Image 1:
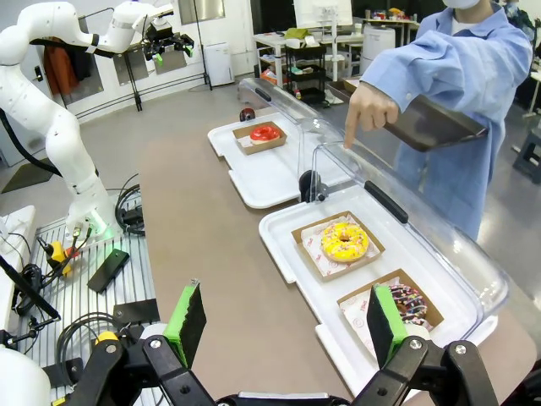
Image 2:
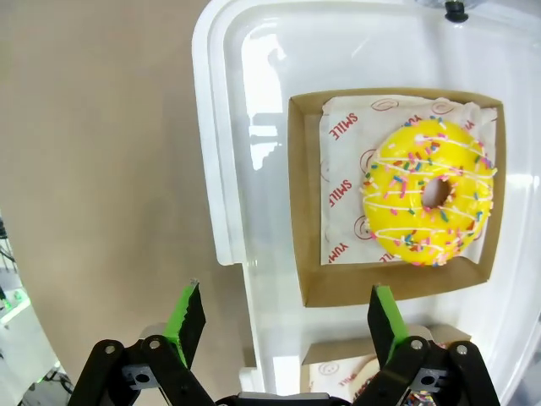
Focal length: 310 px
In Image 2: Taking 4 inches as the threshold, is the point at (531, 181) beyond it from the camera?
Yes
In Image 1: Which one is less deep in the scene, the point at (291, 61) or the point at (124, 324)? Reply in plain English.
That would be the point at (124, 324).
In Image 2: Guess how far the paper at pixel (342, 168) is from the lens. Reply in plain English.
Close to 7.7 inches.
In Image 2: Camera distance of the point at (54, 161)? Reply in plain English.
Roughly 8.3 inches.
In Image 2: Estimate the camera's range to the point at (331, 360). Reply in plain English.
8.1 inches or so.
